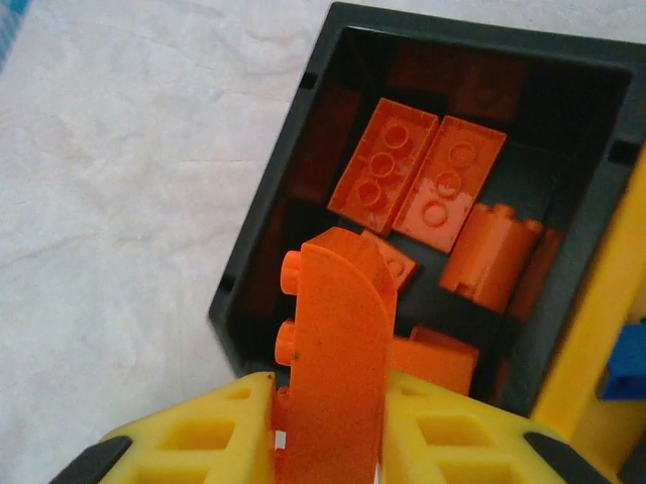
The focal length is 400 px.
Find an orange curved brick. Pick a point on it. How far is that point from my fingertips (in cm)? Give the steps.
Where the fingertips would meet: pixel (324, 392), depth ≈ 9.3 cm
Orange curved brick: pixel (495, 246), depth ≈ 17.1 cm
Forward = object depth − fingertip depth = 17.1 − 9.3 = 7.8 cm
Right of the fingertips ≈ 7.5 cm
Down from the fingertips ≈ -3.4 cm
Straight-line distance = √(forward² + right² + down²) = √(7.8² + 7.5² + (-3.4)²) = 11.3 cm
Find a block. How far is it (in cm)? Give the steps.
Position in the image: (465, 148)
Edges: (419, 240), (475, 125)
Size in the image = √((475 − 419)² + (240 − 125)²) = 128 px
True size ≈ 6.3 cm
Distance = focal length × true size / size in the image = 400 × 6.3 / 128 = 19.7 cm
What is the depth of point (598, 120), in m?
0.145
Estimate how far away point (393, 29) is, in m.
0.152
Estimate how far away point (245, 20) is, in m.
0.277
